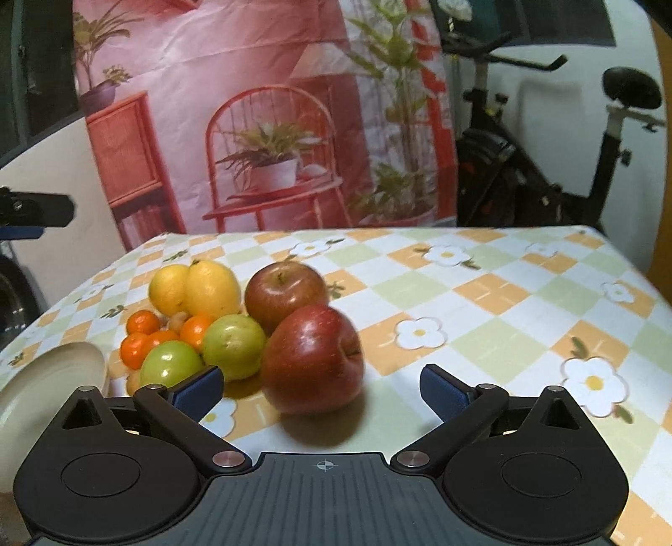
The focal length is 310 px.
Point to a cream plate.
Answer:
(51, 378)

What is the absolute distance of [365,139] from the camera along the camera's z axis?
0.938 m

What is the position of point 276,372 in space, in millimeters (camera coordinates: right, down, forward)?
(-23, 39, 154)

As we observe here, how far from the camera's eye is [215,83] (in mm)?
704

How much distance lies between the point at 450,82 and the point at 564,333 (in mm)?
1196

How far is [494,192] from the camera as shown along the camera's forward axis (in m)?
1.036

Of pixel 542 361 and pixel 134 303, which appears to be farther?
pixel 134 303

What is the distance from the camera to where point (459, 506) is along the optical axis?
0.135 ft

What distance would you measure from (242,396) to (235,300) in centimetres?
9.7

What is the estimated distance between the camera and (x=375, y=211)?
106.3cm

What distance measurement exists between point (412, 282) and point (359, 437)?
0.171 m

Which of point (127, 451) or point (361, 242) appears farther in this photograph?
point (361, 242)

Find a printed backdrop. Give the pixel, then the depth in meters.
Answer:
[261, 118], 0.801 meters

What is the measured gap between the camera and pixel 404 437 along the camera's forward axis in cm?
15.6

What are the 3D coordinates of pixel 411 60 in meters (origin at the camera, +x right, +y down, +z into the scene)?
(0.312, -0.823, 0.846)

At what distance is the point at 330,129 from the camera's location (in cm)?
88.6

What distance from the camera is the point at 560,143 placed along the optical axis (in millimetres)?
870

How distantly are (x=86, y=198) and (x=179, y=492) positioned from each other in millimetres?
1310

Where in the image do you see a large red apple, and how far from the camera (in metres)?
[313, 357], 0.149 metres

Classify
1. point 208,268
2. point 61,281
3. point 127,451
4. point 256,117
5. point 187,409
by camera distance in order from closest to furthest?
1. point 127,451
2. point 187,409
3. point 208,268
4. point 256,117
5. point 61,281
